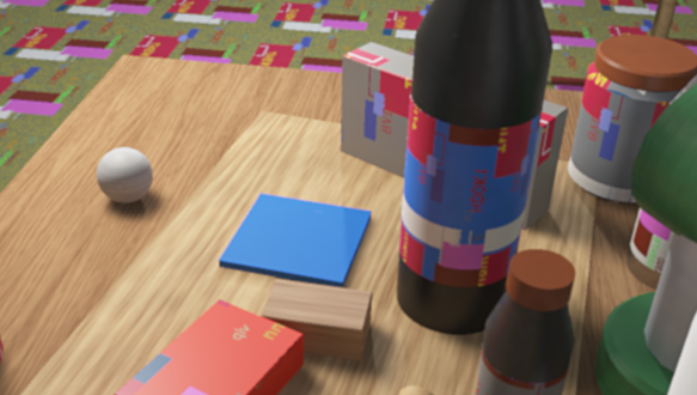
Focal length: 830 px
distance from the spot at pixel (484, 96) to the ball located at (124, 175) is roughly 30.7 centimetres
The distance from the camera to the ball located at (124, 175) is 62.8 centimetres.
The straight-line distance between the spot at pixel (227, 365) and the tile located at (297, 241) is 15.2 centimetres.
Along the camera's viewing axis, the tile located at (297, 241) is 60.5 centimetres out.
The z-distance from the camera to the spot at pixel (328, 140) is 74.3 centimetres.
The additional distance from the camera to the spot at pixel (558, 144), beyond the spot at pixel (484, 96), is 17.9 centimetres.
